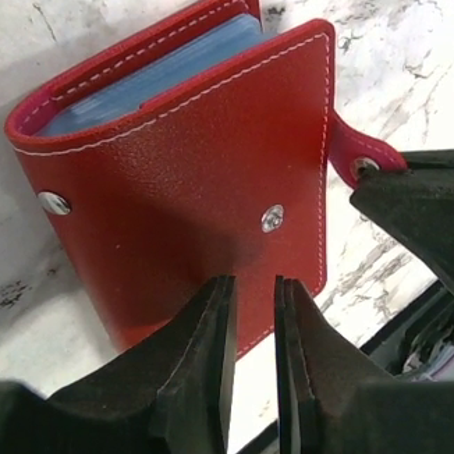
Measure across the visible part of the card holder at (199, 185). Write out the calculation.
Real size ≈ 7.8 cm
Edge pixels: (68, 257), (336, 116)
Size in the image = sqrt((336 - 68)^2 + (257 - 116)^2) = 303 px
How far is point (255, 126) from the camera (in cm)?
13.1
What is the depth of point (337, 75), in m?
0.19
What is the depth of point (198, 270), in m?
0.15
